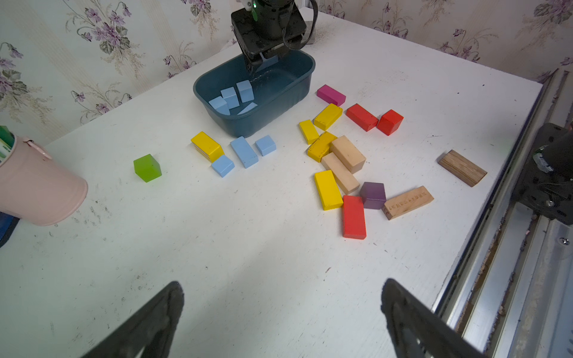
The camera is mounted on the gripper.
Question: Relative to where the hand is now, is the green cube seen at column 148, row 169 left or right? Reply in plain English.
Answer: For alignment with the green cube seen at column 148, row 169, the direction of travel is left.

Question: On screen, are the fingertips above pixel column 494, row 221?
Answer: No.

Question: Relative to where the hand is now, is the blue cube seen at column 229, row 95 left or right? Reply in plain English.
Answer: For alignment with the blue cube seen at column 229, row 95, the direction of travel is left.

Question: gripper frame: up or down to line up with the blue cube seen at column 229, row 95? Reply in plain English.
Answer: In the end effector's frame, the vertical direction toward the blue cube seen at column 229, row 95 is up.

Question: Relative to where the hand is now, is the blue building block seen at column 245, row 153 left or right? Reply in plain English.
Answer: For alignment with the blue building block seen at column 245, row 153, the direction of travel is left.

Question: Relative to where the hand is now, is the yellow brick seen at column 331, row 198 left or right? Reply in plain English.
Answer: For alignment with the yellow brick seen at column 331, row 198, the direction of travel is right.

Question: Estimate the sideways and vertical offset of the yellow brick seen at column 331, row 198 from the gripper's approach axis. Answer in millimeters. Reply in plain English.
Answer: To center the yellow brick seen at column 331, row 198 on the tool axis, the gripper moves 76 millimeters right and 84 millimeters down.

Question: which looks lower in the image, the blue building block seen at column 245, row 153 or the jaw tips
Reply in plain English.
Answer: The jaw tips are lower in the image.

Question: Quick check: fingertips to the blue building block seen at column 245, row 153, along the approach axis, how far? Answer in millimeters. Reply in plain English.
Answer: Depth-wise, along the approach, the blue building block seen at column 245, row 153 lies in front of the fingers by 288 millimeters.

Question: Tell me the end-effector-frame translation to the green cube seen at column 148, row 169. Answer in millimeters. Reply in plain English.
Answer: Measured from the fingertips in the end effector's frame, the green cube seen at column 148, row 169 lies 236 millimeters left, 61 millimeters down and 257 millimeters forward.

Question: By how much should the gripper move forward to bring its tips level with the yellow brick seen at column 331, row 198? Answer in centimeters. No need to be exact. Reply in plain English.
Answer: The approach depth from the fingertips to the yellow brick seen at column 331, row 198 is about 21 centimeters.

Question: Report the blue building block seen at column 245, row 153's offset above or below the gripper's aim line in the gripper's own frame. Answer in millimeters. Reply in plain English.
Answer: The up/down move of the end effector in its own frame that lines it up with the blue building block seen at column 245, row 153 is 45 millimeters down.

